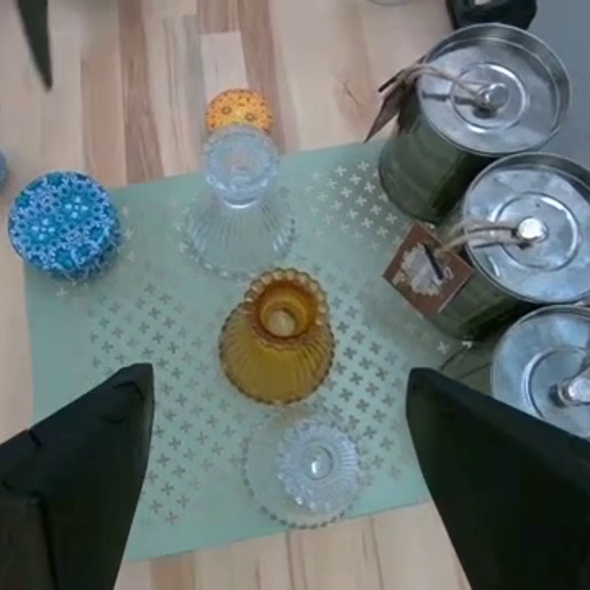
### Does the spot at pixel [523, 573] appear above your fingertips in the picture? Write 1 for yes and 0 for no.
0

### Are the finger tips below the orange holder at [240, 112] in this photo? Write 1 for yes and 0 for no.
1

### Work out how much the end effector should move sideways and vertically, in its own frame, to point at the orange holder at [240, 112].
left: 4 millimeters, up: 44 millimeters

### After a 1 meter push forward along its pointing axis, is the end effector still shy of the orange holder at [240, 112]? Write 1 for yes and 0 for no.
0

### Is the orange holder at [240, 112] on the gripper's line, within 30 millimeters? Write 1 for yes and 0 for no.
0

